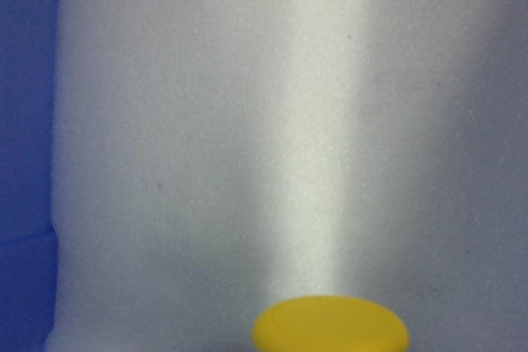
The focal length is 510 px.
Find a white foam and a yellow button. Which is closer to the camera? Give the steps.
White foam: pixel (272, 140), depth ≈ 16.5 cm
Yellow button: pixel (331, 340), depth ≈ 14.0 cm
Compare the depths: 14.0 < 16.5
Closer to the camera: yellow button
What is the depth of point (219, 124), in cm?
16.4
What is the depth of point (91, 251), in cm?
16.8
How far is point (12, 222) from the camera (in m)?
0.143
